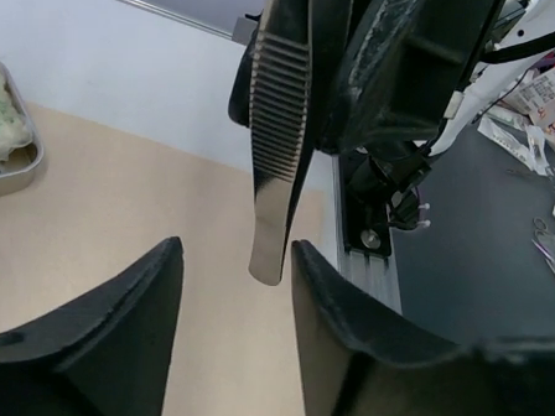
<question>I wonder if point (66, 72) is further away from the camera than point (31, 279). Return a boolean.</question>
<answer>true</answer>
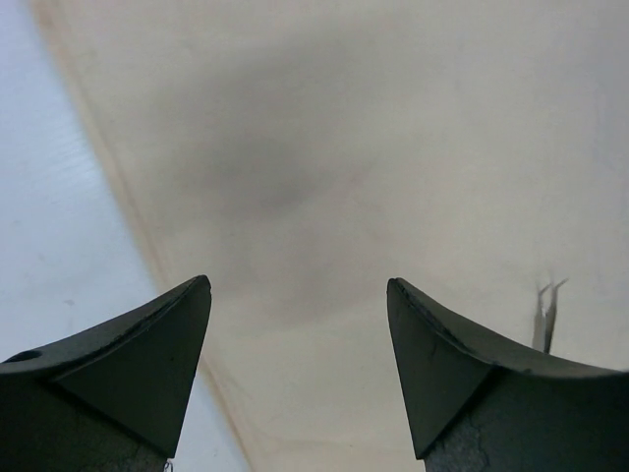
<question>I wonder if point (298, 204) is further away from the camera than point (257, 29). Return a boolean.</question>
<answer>true</answer>
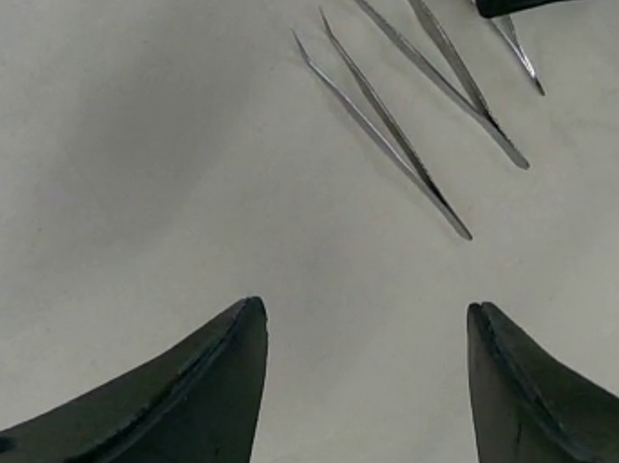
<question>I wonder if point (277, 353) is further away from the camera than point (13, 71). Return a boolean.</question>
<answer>true</answer>
